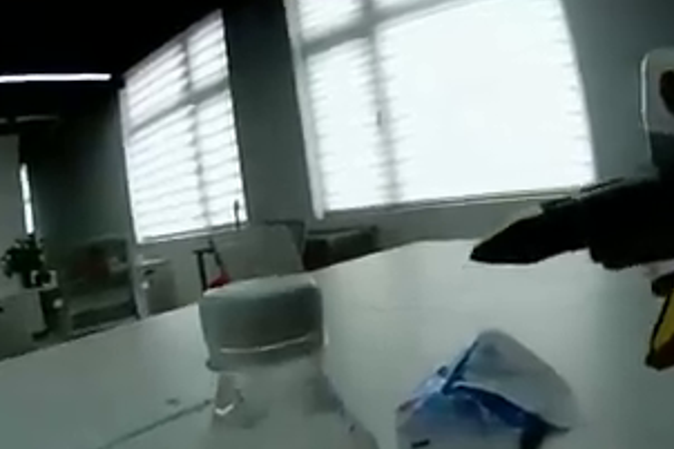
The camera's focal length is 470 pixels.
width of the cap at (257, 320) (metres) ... 0.019
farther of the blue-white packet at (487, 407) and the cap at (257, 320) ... blue-white packet
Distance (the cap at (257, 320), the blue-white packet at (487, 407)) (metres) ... 0.267
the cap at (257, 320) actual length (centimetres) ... 2.9
